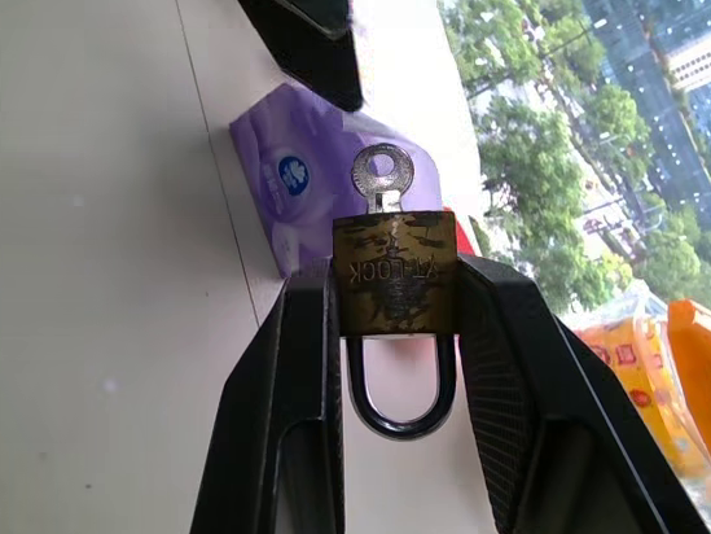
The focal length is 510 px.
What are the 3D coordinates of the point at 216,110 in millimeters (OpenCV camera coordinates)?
(-98, -110, 354)

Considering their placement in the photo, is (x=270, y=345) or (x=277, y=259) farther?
(x=277, y=259)

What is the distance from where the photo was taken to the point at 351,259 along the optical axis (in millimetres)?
99

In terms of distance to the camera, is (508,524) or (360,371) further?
(360,371)

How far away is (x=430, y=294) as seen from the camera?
9.6 cm

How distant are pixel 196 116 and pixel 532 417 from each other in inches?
12.79

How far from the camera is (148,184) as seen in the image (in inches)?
11.19

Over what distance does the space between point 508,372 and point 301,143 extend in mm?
253

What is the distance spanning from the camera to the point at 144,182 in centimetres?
28.2

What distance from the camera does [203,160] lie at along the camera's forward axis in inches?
12.90

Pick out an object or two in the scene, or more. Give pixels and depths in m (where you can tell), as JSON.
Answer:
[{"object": "key", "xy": [377, 178], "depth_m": 0.112}, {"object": "brass padlock", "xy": [393, 297], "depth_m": 0.096}, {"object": "shackle", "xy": [400, 399]}, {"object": "purple tissue pack", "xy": [307, 167], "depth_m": 0.301}]

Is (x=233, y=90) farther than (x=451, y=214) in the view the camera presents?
Yes

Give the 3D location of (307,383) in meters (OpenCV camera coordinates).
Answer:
(-0.006, 0.015, 0.064)

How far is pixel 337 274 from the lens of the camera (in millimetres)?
100

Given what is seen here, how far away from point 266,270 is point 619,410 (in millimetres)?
288

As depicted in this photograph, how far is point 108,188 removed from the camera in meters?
0.261

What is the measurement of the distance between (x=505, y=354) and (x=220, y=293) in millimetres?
248

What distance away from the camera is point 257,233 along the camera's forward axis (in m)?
0.343
